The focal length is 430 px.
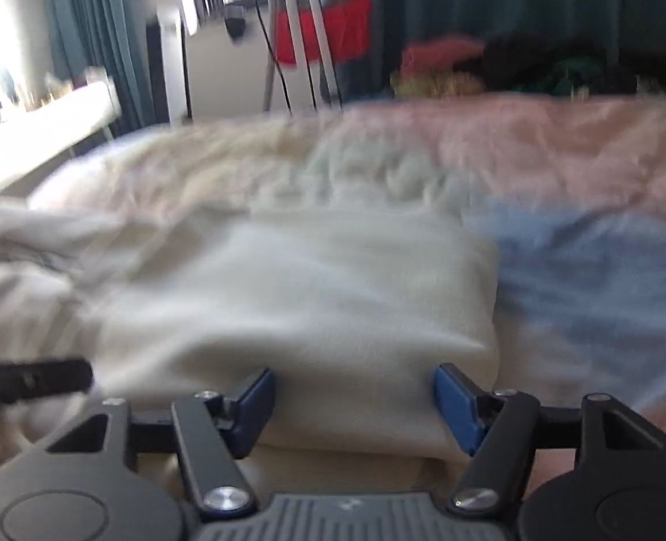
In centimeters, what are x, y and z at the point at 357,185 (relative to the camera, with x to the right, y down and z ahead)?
(2.5, -9.0, 44.5)

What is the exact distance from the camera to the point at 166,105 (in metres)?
1.016

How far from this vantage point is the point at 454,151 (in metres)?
0.460

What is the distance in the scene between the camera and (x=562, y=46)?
107.5 cm

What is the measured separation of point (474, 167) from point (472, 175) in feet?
0.056

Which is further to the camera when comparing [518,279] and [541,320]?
[518,279]

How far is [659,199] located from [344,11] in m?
1.065

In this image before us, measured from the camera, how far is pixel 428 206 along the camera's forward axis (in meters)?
0.389

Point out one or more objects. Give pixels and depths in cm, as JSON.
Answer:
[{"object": "fluffy pastel blanket", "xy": [603, 263], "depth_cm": 27.7}, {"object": "white side table", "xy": [30, 131], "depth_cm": 116.7}, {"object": "bed", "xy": [633, 160], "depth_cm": 39.8}]

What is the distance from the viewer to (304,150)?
0.542m

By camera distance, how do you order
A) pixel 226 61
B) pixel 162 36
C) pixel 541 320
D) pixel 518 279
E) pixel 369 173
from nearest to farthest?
pixel 541 320 → pixel 518 279 → pixel 369 173 → pixel 162 36 → pixel 226 61

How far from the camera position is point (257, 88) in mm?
1676

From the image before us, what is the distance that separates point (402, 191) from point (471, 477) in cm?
37.6

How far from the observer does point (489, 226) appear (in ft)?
1.111

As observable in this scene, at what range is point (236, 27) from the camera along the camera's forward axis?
154.9 centimetres

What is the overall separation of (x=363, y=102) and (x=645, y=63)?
44.33 inches

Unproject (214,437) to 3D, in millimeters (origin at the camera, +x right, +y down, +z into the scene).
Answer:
(-23, 32, 77)

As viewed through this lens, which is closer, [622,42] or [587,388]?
[587,388]
